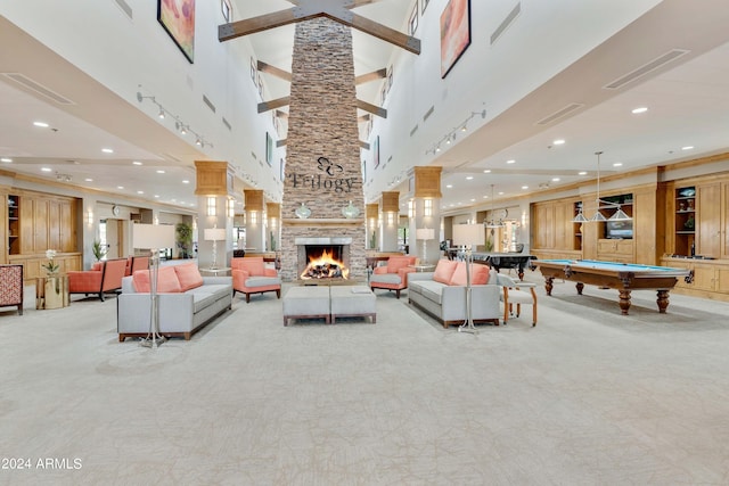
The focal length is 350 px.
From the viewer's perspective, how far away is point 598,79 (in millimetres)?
3996

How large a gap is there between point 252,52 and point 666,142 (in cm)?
1168

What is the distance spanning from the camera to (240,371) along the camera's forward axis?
11.6 feet

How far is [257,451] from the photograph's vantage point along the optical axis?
7.29ft

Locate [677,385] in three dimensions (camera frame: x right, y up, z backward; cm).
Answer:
(285, -130, -321)

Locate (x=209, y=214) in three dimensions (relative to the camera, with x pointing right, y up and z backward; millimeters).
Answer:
(-3692, 676, -8367)

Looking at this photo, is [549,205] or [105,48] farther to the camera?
[549,205]

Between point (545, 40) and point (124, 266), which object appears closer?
point (545, 40)

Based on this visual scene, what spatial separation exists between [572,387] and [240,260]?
6.92 m

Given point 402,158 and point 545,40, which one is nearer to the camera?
point 545,40

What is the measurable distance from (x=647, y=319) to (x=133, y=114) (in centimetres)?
860

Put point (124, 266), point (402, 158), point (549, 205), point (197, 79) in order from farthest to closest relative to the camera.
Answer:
point (549, 205), point (402, 158), point (124, 266), point (197, 79)

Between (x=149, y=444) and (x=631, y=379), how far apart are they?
4054 millimetres

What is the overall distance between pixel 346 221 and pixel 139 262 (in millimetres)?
5389

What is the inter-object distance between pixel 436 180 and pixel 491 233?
1150cm

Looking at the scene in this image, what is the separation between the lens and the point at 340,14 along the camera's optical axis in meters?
8.12

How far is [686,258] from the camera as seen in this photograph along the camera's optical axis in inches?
331

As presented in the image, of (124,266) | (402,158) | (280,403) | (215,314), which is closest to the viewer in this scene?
(280,403)

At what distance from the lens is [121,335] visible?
15.0 ft

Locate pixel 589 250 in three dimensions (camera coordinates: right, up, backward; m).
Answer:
(7.60, -0.27, -11.91)

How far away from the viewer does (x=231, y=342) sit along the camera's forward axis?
4.56m

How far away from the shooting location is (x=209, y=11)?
751cm

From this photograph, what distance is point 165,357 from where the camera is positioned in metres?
3.95
